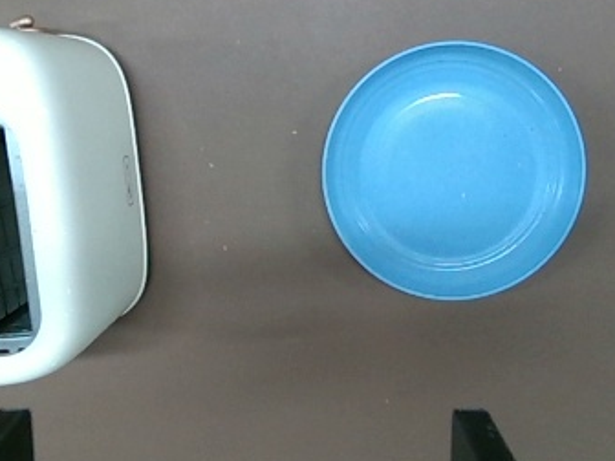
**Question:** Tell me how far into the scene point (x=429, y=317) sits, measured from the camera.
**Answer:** 23.0 inches

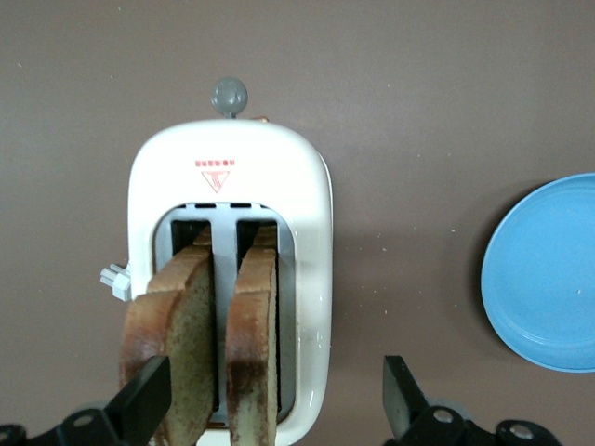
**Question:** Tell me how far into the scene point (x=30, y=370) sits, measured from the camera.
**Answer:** 16.4 inches

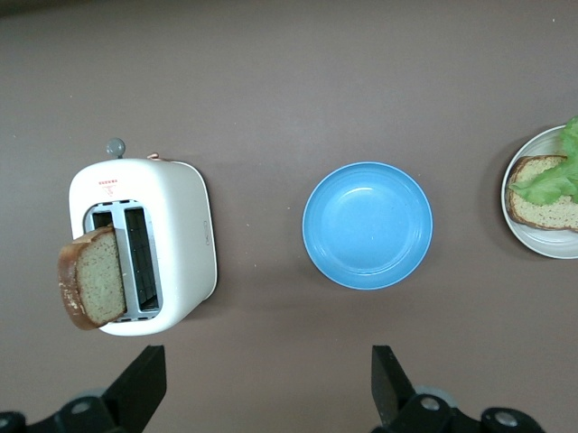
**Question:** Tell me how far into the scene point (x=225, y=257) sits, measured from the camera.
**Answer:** 22.8 inches

